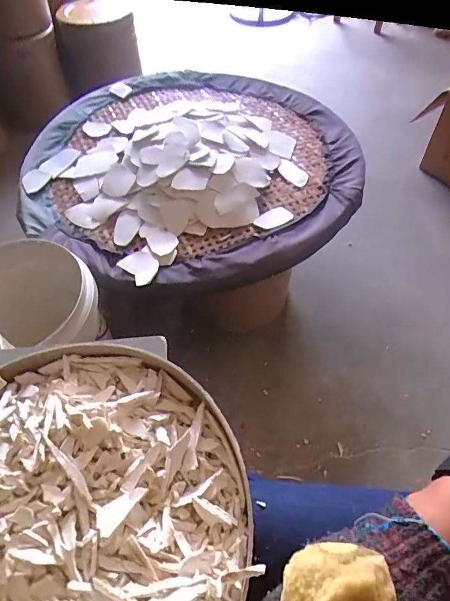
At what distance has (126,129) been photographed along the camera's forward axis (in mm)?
1106

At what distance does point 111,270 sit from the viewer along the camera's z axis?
0.826m

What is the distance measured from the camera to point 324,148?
94.7 cm

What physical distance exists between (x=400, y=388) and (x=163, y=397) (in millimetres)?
759

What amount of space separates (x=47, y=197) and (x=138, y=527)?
858 mm

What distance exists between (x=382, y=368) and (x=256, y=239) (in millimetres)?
482

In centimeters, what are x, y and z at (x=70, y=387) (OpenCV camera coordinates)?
(-14.5, 8.2, 37.5)

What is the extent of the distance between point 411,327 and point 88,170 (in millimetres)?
920

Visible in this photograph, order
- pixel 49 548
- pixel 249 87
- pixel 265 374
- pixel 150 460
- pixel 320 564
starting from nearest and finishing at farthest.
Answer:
pixel 320 564 < pixel 49 548 < pixel 150 460 < pixel 265 374 < pixel 249 87

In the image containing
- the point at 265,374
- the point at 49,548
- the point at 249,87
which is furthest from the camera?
the point at 249,87

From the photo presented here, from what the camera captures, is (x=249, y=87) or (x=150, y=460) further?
(x=249, y=87)

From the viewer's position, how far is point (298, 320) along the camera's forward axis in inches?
40.05

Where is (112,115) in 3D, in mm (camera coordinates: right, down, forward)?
(-320, -524, 1135)

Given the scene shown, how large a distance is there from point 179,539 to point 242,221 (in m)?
0.669

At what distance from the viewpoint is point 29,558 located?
28.4 cm

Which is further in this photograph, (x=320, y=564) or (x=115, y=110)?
(x=115, y=110)

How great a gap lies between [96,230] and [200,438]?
0.663m

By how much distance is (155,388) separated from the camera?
1.251 ft

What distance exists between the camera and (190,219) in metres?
0.870

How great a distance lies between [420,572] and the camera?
0.743 ft

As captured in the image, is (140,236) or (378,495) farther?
(140,236)

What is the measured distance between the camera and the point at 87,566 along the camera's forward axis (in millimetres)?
297

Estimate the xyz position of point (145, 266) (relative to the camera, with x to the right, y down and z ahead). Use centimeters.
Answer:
(-16.5, -7.1, 82.4)
